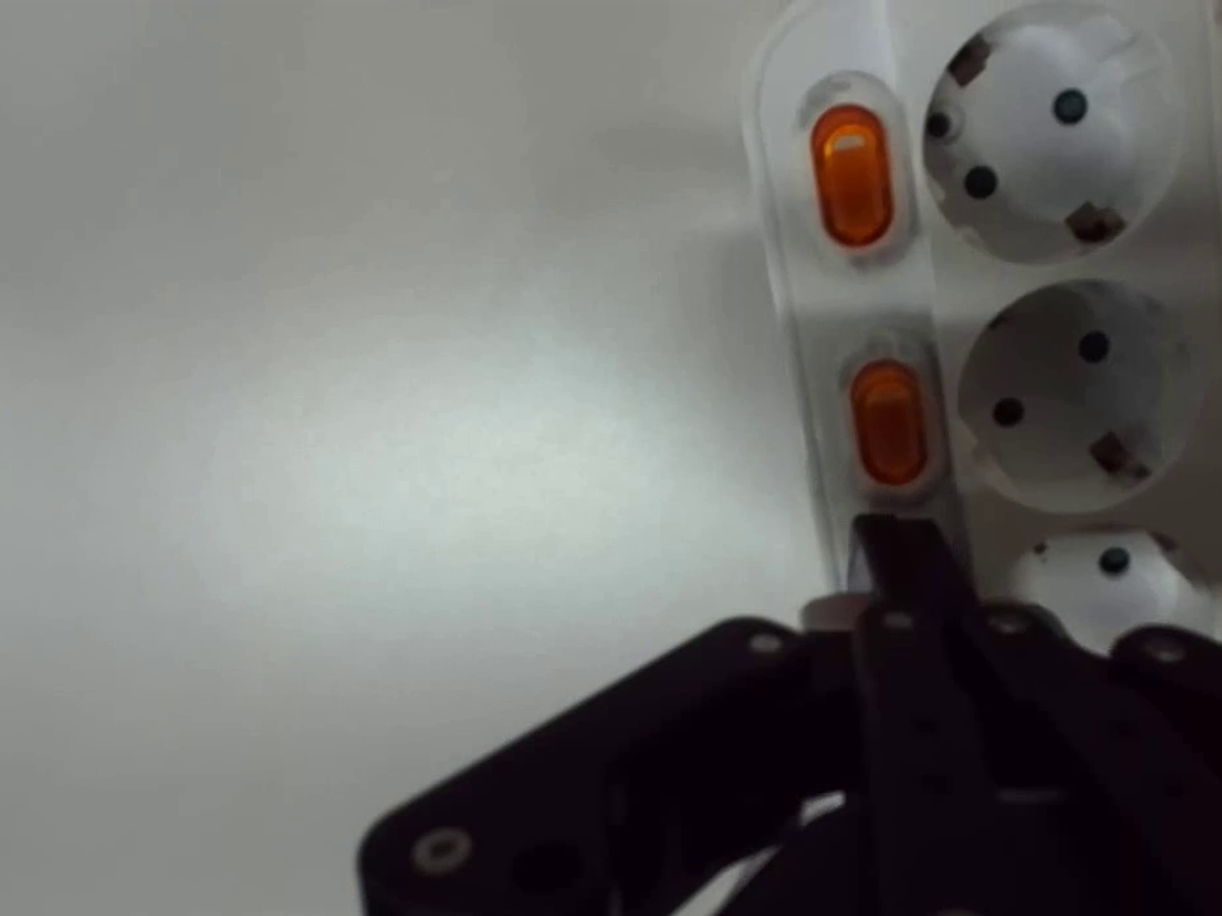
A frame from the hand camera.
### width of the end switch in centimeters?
1.2 centimetres

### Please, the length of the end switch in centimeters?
2.3 centimetres

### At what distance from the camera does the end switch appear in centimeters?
15.6 centimetres

